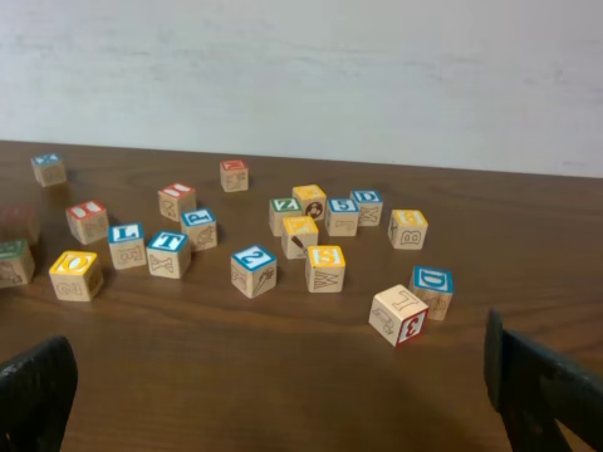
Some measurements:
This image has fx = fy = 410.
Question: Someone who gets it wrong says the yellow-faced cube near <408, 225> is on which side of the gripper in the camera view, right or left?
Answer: Left

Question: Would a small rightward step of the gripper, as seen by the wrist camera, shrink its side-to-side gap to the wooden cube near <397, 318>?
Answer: Yes

